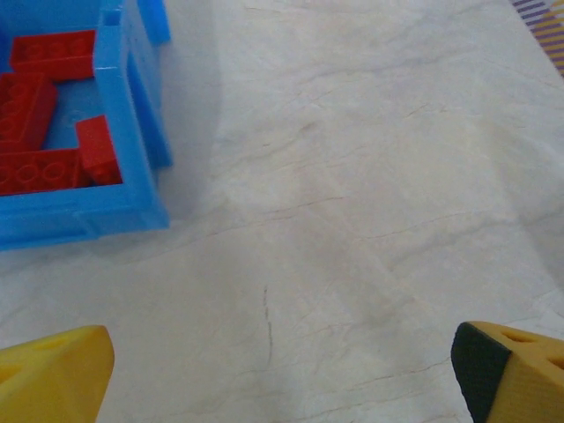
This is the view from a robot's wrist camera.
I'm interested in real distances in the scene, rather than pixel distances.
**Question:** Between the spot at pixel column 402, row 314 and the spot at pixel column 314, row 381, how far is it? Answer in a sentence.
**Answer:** A straight line from the spot at pixel column 314, row 381 to the spot at pixel column 402, row 314 would be 68 millimeters long.

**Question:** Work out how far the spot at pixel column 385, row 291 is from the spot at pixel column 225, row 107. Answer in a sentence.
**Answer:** The 3D distance between the spot at pixel column 385, row 291 and the spot at pixel column 225, row 107 comes to 185 millimeters.

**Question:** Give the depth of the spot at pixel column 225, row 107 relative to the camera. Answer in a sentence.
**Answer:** From the lens, the spot at pixel column 225, row 107 is about 281 millimeters away.

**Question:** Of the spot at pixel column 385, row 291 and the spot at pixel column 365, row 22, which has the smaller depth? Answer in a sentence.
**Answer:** Looking at the spot at pixel column 385, row 291 and the spot at pixel column 365, row 22, the camera sits closer to the spot at pixel column 385, row 291.

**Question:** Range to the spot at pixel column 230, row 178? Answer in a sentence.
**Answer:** From where the picture was taken, the spot at pixel column 230, row 178 is about 251 millimeters away.

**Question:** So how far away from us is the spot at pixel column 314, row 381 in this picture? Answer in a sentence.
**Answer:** From the viewpoint of this photo, the spot at pixel column 314, row 381 is 194 millimeters away.

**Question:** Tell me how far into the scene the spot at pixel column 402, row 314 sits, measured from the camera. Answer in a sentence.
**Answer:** From the lens, the spot at pixel column 402, row 314 is about 213 millimeters away.

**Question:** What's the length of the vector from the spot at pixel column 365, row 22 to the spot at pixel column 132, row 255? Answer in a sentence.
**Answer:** The straight-line distance between the spot at pixel column 365, row 22 and the spot at pixel column 132, row 255 is 303 millimeters.

